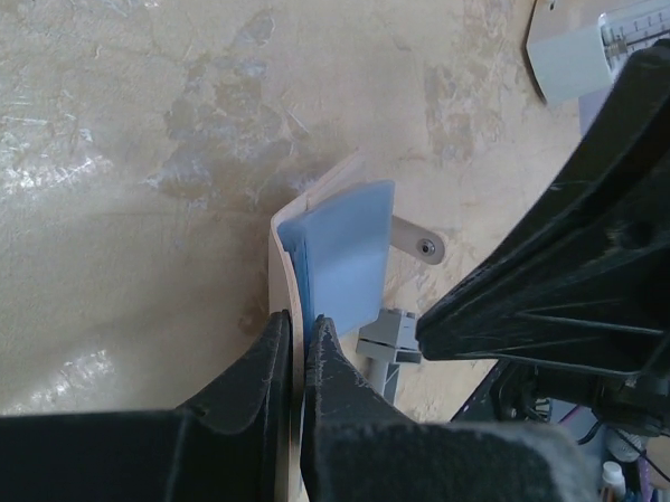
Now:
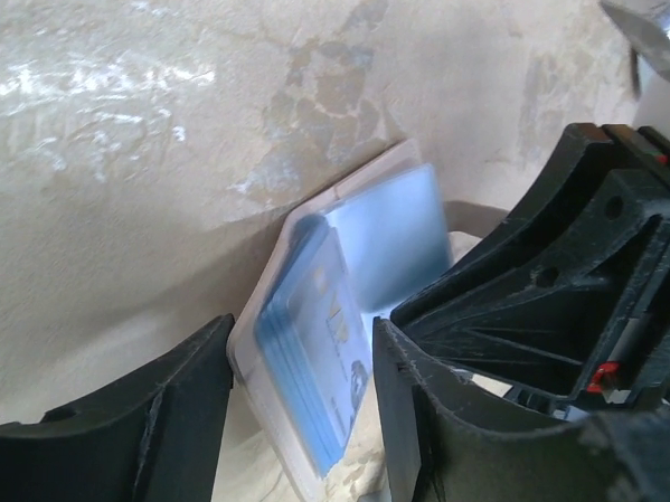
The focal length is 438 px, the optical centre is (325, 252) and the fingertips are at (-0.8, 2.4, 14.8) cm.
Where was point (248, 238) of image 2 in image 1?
[166, 229]
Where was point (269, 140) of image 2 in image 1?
[174, 140]
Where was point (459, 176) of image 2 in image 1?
[374, 172]
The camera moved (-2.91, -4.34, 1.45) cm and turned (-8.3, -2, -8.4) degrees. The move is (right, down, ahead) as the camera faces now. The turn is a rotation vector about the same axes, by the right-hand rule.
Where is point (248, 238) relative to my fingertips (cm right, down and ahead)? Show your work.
Same point in image 1: (166, 229)
Lens distortion: small
Corrected for the turn = (166, 229) rotated by (8.3, 2, 8.4) degrees = (190, 143)
Disparity in y = 143 - 238 = -95 px
Pixels from centre = 143 - 252 = -109 px
Depth = (focal length * move down - pixels from centre * move ahead) / disparity = (438 * (-4.34) - (-109) * 1.45) / (-95) = (-1900.92 - (-158.05)) / (-95) = -1742.87 / (-95) = 18.3 cm
Right of the camera = (x - centre x) * depth / focal length = (248 - 325) * 18.3 / 438 = -3.2 cm
Down from the camera = (y - centre y) * depth / focal length = (238 - 252) * 18.3 / 438 = -0.6 cm
From the fingertips = (right, down, depth) - fingertips = (-3.2, -0.6, 18.3) - (-0.8, 2.4, 14.8) = (-2.4, -3.0, 3.5) cm
Would closing now pinch that exact spot? no
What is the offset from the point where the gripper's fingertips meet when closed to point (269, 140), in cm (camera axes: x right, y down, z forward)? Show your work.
Same point in image 1: (174, 140)
Lens distortion: small
Corrected for the turn = (174, 140) rotated by (8.3, 2, 8.4) degrees = (207, 50)
Disparity in y = 50 - 140 = -90 px
Pixels from centre = 50 - 252 = -202 px
Depth = (focal length * move down - pixels from centre * move ahead) / disparity = (438 * (-4.34) - (-202) * 1.45) / (-90) = (-1900.92 - (-292.9)) / (-90) = -1608.02 / (-90) = 17.9 cm
Right of the camera = (x - centre x) * depth / focal length = (269 - 325) * 17.9 / 438 = -2.3 cm
Down from the camera = (y - centre y) * depth / focal length = (140 - 252) * 17.9 / 438 = -4.6 cm
From the fingertips = (right, down, depth) - fingertips = (-2.3, -4.6, 17.9) - (-0.8, 2.4, 14.8) = (-1.5, -7.0, 3.1) cm
Would closing now pinch that exact spot? no
